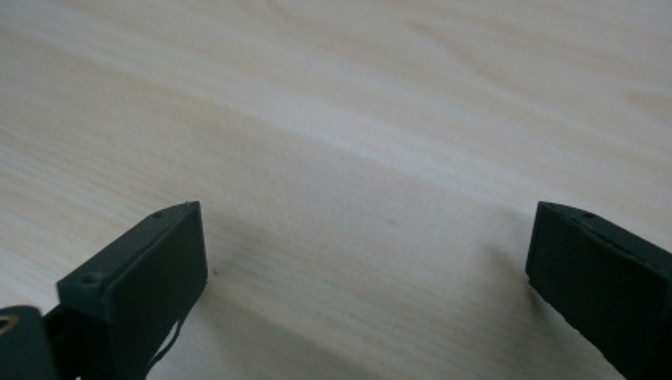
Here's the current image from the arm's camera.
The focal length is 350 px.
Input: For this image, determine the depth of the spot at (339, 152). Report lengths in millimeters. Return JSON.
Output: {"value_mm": 117}
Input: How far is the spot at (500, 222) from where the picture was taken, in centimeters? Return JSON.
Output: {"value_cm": 10.6}
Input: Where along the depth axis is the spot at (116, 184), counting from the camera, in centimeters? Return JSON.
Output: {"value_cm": 11.2}
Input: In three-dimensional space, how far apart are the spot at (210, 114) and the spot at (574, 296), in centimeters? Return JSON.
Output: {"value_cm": 11.9}
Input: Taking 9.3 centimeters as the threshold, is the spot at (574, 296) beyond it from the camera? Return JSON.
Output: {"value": false}
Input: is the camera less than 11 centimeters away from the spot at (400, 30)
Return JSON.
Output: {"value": false}
